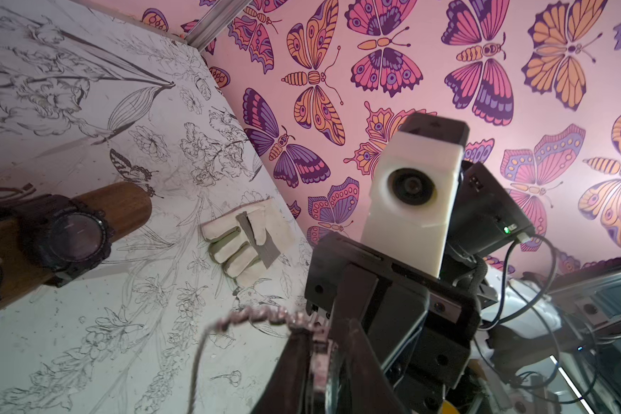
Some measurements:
Question: My fingers vs the black watch located at x=76, y=238: how far apart, left to right?
Answer: left by 20.5 cm

Question: Is the wooden stand located at x=122, y=204 left or right of the gripper, and by how much?
Answer: left by 21.2 cm

Question: What's the approach distance from the fingertips to the black watch located at x=76, y=238?
Answer: ~9.6 cm

Question: With respect to the gripper, is the cream glove located at x=244, y=243 located on the left or on the right?
Answer: left

Question: How far does the arm still need to advance before the fingertips are even with the wooden stand located at x=122, y=204?
Answer: ~15.3 cm

